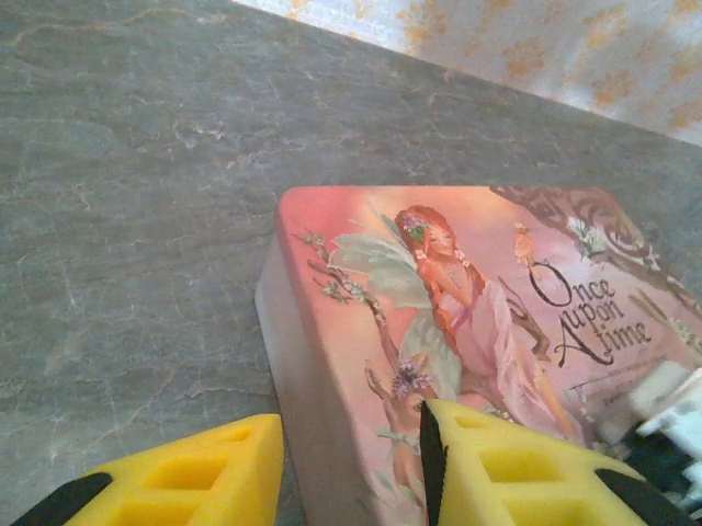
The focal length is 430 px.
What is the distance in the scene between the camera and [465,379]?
173 millimetres

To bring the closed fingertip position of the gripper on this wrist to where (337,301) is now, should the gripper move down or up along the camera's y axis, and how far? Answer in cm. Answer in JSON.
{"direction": "up", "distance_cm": 1.9}

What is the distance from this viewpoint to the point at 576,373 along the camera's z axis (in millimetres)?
194

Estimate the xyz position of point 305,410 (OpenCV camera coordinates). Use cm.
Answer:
(-1.8, 6.4, 18.9)

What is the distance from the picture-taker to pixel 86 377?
8.08 inches

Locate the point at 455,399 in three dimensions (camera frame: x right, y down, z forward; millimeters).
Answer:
(42, 52, 166)

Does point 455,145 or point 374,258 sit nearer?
point 374,258

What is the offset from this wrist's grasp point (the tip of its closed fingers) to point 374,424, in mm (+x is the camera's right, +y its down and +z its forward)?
(9, 21, 55)

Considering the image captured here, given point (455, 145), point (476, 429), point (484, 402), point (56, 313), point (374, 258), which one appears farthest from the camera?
point (455, 145)

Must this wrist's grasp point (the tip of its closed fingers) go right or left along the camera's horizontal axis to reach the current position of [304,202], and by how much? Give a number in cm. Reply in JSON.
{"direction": "left", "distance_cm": 2.1}

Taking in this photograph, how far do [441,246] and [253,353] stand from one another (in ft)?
0.386

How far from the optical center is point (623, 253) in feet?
0.867

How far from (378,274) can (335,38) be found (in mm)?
389

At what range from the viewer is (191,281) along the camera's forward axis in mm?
253

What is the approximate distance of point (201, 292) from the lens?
0.251m

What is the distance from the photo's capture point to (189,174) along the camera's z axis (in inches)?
11.74

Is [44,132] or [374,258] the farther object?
[44,132]

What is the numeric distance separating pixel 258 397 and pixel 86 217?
148mm

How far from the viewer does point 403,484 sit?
0.138 meters

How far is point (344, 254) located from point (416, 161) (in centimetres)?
23.1

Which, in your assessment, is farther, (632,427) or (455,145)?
(455,145)

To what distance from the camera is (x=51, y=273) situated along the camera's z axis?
228 millimetres

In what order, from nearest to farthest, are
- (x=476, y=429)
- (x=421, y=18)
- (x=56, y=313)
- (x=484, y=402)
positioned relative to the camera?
1. (x=476, y=429)
2. (x=484, y=402)
3. (x=56, y=313)
4. (x=421, y=18)

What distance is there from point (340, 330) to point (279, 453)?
0.081 meters

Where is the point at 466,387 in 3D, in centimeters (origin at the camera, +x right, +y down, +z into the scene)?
(4.8, 4.9, 17.1)

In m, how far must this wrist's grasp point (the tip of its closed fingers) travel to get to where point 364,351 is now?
0.073

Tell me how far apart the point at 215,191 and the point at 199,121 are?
74 millimetres
